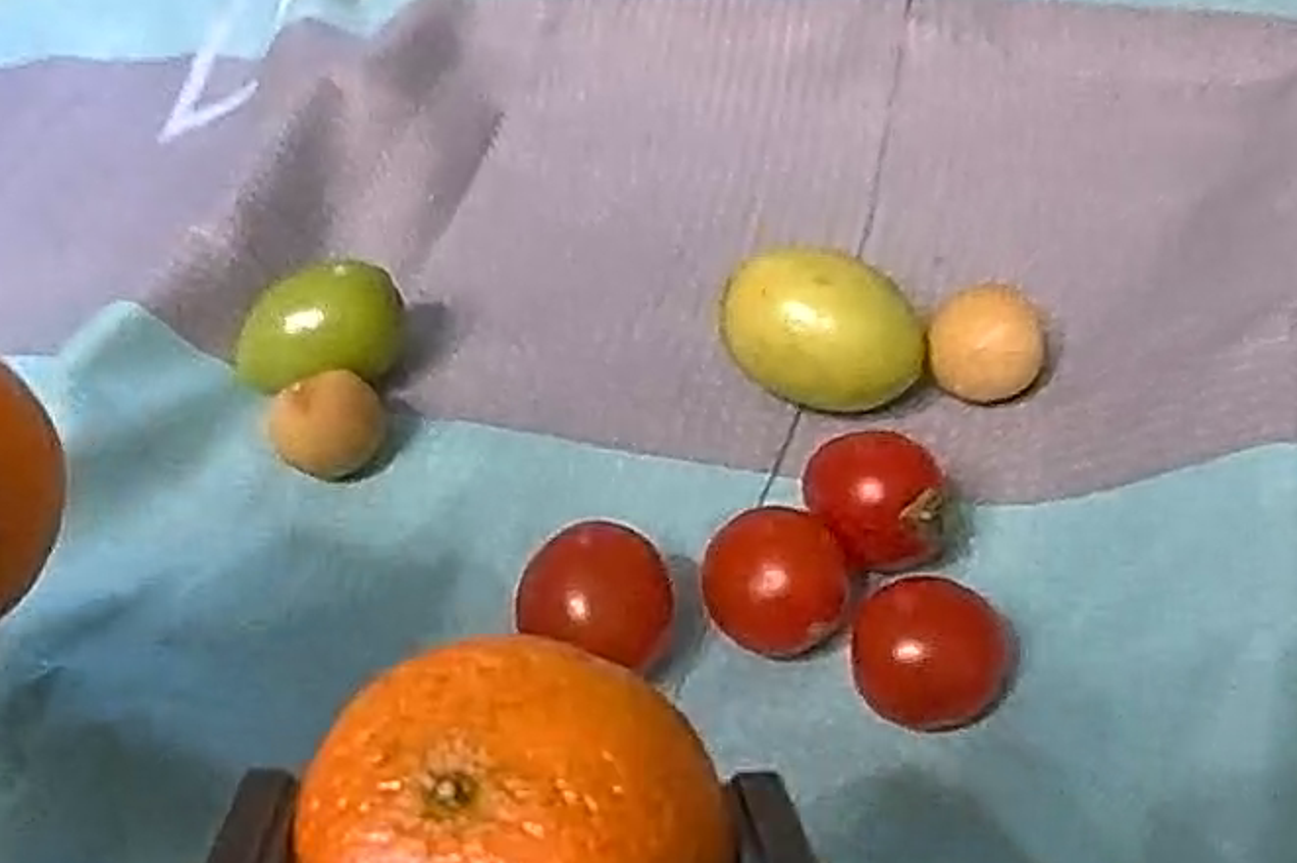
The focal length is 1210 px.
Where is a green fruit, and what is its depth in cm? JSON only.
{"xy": [817, 322], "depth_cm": 24.9}
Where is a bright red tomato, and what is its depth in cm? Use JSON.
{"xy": [599, 579], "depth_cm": 22.1}
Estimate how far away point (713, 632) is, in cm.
23.4
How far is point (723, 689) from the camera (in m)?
0.23
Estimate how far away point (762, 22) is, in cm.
33.2
